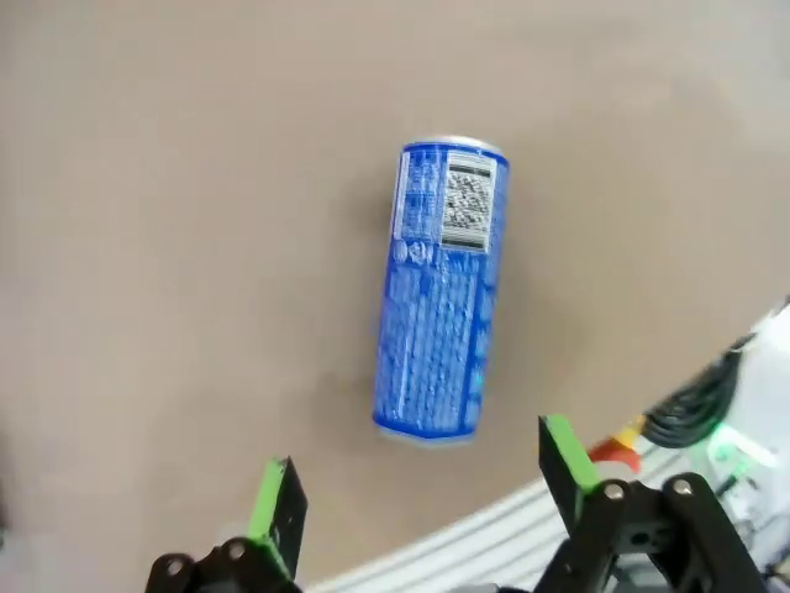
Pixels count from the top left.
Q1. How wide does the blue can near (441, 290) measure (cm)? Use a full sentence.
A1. The width of the blue can near (441, 290) is 4.9 cm.

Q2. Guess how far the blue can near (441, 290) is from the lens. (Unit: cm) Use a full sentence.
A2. The blue can near (441, 290) appears at a camera distance of 18.6 cm.

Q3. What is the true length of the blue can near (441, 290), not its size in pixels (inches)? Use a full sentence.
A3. A ruler laid along the blue can near (441, 290) would read about 5.2 in.

